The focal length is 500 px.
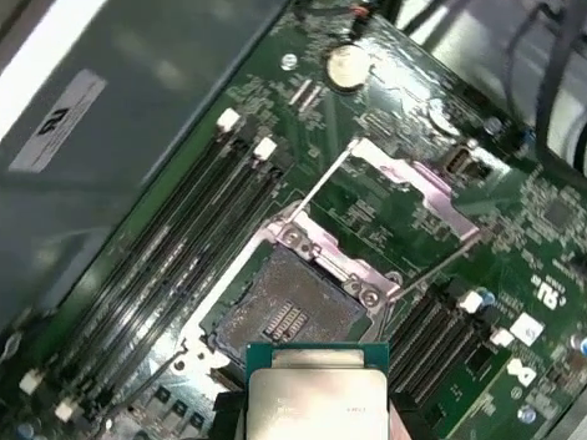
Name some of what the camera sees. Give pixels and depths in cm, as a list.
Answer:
- cpu [315,415]: 15.1 cm
- open socket [289,309]: 23.4 cm

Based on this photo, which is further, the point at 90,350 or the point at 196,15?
the point at 90,350

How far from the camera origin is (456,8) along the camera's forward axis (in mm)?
246

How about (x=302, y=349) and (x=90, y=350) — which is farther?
(x=90, y=350)

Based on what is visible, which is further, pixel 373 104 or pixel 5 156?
pixel 373 104

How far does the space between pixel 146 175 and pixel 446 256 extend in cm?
14.5

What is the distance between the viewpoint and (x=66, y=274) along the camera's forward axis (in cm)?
22.4

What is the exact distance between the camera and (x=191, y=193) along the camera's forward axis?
232 mm

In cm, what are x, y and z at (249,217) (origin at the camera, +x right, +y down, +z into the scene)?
(-2.0, -0.1, 23.1)

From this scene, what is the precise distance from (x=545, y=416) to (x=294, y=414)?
0.513 ft

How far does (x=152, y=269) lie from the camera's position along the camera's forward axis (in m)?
0.231

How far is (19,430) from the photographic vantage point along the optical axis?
229mm

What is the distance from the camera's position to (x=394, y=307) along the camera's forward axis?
23.7 centimetres

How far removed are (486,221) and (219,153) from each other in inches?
5.14

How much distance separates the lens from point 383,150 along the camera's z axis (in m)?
0.234

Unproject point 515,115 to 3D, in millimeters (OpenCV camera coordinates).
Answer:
(111, -52, 246)

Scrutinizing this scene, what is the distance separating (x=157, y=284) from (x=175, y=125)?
0.242 feet

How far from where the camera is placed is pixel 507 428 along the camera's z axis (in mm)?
242
